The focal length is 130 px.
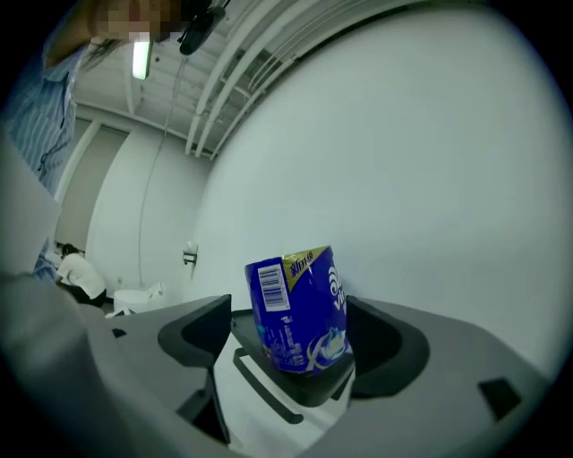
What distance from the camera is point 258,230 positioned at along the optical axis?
352 mm

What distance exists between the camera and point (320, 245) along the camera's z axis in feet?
0.672

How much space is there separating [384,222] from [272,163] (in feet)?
1.190

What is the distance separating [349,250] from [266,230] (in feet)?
0.671

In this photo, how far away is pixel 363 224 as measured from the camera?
16.4 centimetres

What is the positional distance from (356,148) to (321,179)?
83 mm

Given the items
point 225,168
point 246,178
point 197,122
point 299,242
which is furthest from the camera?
point 197,122

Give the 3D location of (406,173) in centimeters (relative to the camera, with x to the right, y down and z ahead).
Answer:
(15.5, -7.4, 13.3)

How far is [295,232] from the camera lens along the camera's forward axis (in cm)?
25.0

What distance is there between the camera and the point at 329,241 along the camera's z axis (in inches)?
7.71

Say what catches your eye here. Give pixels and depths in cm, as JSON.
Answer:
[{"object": "new toilet paper roll", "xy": [295, 308], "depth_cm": 9.2}]

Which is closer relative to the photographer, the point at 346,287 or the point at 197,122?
the point at 346,287

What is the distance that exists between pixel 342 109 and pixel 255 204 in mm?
345

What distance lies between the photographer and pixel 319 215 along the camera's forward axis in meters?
0.222

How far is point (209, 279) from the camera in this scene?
575mm

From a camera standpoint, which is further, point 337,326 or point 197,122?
point 197,122

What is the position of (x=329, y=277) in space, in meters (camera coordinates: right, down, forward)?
(0.035, 0.040, 0.105)

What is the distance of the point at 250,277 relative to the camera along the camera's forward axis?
11.4 cm
